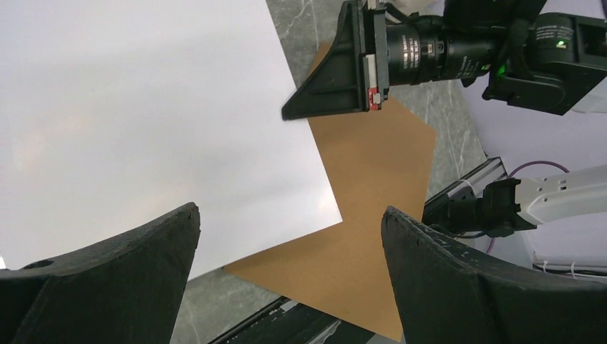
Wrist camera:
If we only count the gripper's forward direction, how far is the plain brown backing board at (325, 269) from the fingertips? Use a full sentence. Measured along the approach axis, the fingertips are short of the plain brown backing board at (325, 269) by 9.0cm.
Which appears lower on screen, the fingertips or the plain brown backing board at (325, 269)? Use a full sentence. In the photo, the plain brown backing board at (325, 269) appears lower than the fingertips.
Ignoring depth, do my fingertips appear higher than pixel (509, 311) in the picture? Yes.
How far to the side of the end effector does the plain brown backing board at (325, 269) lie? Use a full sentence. Seen from the wrist camera, the plain brown backing board at (325, 269) is offset from the fingertips by 3.7cm to the right.
